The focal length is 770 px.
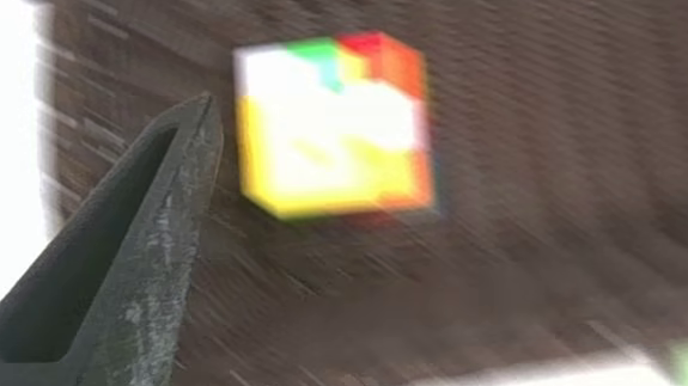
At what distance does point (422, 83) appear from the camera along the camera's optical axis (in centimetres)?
34.1

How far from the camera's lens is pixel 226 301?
11.58 inches

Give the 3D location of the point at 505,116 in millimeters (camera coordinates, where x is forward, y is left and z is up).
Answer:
(331, -71, 33)

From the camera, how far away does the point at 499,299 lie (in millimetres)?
267

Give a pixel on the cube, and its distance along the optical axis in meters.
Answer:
[332, 126], 0.276 meters

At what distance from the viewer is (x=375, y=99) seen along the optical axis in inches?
10.81

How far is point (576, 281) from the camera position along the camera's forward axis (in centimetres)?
26.4

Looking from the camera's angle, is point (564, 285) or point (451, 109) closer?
point (564, 285)

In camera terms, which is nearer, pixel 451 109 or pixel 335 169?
pixel 335 169

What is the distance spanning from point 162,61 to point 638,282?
0.651 ft

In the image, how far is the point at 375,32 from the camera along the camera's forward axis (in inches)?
13.72

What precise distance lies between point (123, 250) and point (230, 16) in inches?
10.95

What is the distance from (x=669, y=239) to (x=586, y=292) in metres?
0.055

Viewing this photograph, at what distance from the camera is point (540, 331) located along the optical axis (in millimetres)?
229

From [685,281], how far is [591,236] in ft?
0.242

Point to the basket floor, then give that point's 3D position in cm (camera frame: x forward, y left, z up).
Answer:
(631,69), at (32.3, -12.6, 5.4)

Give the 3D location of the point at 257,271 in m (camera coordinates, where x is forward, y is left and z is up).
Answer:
(0.327, 0.034, -0.032)

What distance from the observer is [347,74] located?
27.8 cm

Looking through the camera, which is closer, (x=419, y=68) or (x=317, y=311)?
(x=317, y=311)
